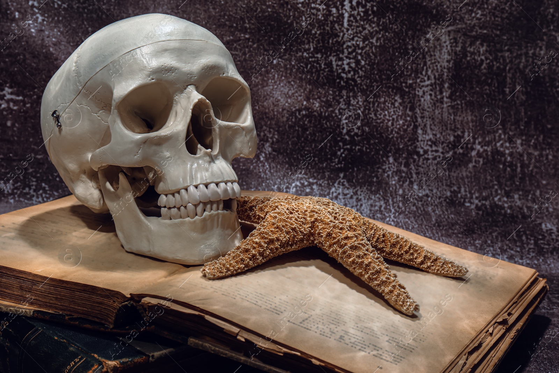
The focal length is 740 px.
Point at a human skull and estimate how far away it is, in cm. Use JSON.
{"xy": [153, 135], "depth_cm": 56.1}
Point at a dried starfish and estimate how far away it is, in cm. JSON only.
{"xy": [331, 238], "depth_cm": 56.1}
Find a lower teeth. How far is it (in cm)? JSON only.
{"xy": [197, 209], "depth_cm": 56.3}
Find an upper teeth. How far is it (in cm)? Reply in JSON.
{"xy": [198, 200], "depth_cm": 55.8}
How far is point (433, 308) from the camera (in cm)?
54.6
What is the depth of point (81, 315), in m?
0.53
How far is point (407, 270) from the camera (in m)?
0.60
